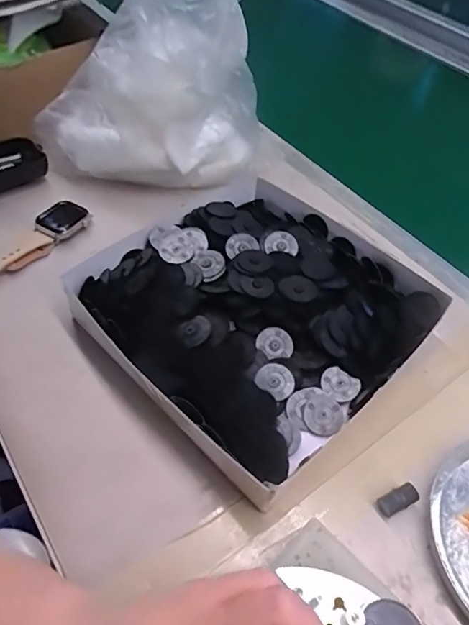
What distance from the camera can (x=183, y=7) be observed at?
0.364 m

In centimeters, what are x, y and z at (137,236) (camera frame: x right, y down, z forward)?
(-7.7, -6.0, 36.9)

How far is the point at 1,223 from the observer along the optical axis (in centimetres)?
40.5

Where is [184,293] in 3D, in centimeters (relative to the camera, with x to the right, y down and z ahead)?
(-3.6, -1.4, 33.5)

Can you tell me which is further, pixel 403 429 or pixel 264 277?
pixel 264 277

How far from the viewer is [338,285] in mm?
351

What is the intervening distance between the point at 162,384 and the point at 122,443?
0.153 feet

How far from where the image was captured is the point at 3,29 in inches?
18.82

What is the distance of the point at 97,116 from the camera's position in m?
0.413

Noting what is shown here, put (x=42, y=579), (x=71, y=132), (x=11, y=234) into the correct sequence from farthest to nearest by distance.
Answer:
(x=71, y=132) > (x=11, y=234) > (x=42, y=579)

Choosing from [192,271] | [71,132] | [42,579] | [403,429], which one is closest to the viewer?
[42,579]

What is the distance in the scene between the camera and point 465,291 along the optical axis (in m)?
0.401

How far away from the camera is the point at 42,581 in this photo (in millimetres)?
201

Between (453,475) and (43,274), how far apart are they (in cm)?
33.8

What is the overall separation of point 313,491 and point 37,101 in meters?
0.455

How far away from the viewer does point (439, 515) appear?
0.913 feet

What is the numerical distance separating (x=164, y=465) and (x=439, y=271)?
29.2 centimetres

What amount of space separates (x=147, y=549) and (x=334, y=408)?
0.475 feet

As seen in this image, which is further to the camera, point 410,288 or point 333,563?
point 410,288

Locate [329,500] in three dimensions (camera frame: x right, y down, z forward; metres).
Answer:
(0.058, 0.114, 0.281)

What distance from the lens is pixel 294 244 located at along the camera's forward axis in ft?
1.243

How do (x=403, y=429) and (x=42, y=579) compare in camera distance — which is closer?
(x=42, y=579)

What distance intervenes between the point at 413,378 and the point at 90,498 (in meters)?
0.233
